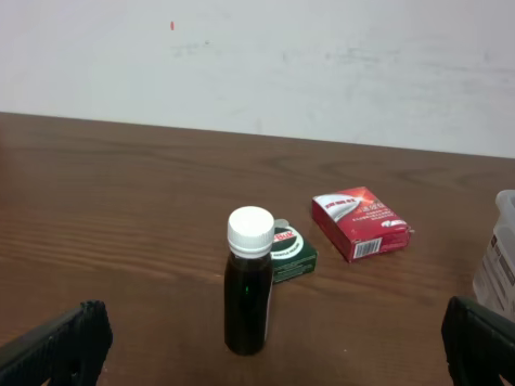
Check the distance from my fingertips to the green packet. (Unit: m) Tell me briefly.
The fingertips are 0.231 m from the green packet.

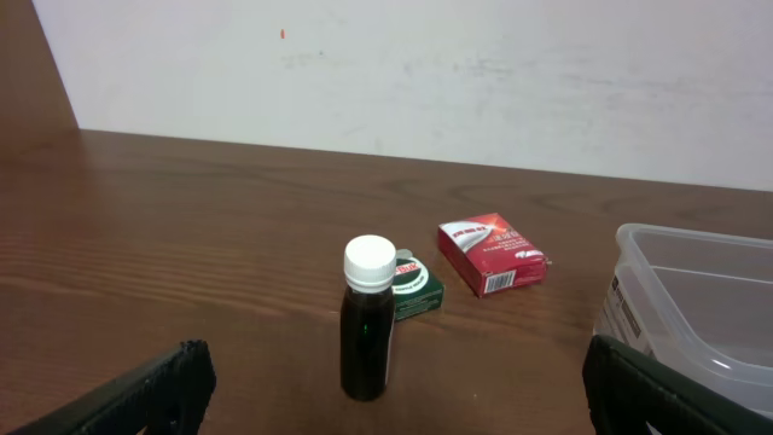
Check the distance from my fingertips to the dark green Zam-Buk ointment box at (417, 288). (Unit: m) Use a full sentence.
The fingertips are 0.231 m from the dark green Zam-Buk ointment box at (417, 288).

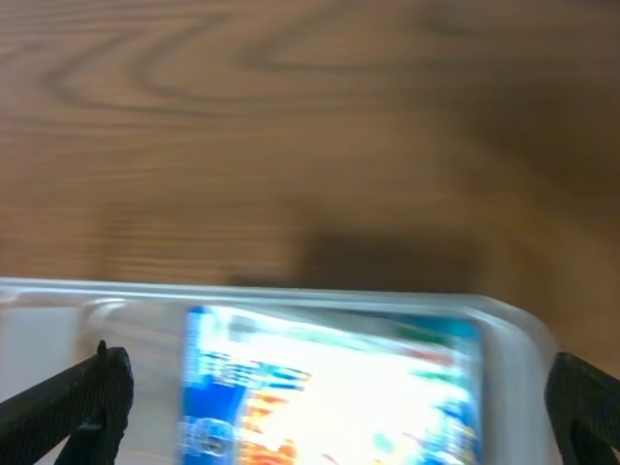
Check the distance from my fingertips to the container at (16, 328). (Unit: m) Tell me briefly.
The fingertips are 0.365 m from the container.

